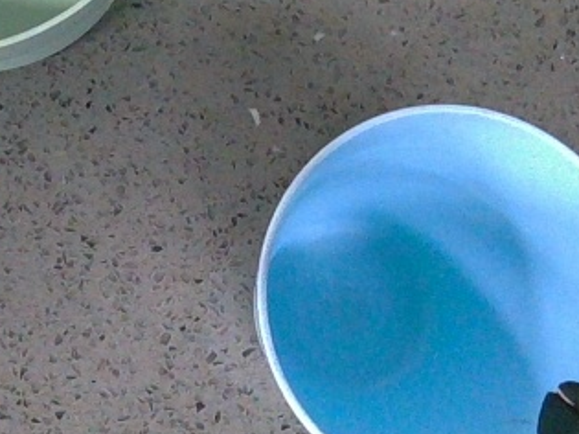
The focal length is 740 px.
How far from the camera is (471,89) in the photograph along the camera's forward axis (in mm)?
250

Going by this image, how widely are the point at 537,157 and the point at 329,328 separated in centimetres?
8.8

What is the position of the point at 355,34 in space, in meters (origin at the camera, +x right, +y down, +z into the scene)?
(0.021, -0.059, 0.246)

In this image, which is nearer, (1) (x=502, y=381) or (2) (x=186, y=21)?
(1) (x=502, y=381)

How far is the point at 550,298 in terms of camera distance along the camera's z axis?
6.81 inches

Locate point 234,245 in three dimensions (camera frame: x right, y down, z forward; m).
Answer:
(-0.017, 0.009, 0.226)

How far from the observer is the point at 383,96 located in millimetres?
244

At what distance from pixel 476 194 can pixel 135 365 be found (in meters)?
0.107

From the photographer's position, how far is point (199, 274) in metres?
0.222

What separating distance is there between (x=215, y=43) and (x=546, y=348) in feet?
0.438

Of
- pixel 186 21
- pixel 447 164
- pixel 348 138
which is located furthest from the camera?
pixel 186 21

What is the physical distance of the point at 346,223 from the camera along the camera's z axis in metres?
0.229

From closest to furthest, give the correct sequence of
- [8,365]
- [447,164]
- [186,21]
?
[447,164] < [8,365] < [186,21]

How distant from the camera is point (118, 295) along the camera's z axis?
0.216 m

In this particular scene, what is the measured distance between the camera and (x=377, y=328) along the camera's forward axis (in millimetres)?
227

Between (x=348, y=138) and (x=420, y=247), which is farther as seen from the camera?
(x=420, y=247)

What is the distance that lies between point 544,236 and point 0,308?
14.8cm

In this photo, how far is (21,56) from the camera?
197mm

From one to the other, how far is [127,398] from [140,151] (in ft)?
0.247

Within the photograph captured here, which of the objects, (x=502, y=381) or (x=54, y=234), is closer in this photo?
(x=502, y=381)

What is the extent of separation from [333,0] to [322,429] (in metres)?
0.151

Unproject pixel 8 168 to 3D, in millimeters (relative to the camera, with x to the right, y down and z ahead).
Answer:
(-86, -15, 217)

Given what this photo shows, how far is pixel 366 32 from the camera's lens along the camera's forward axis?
0.809ft
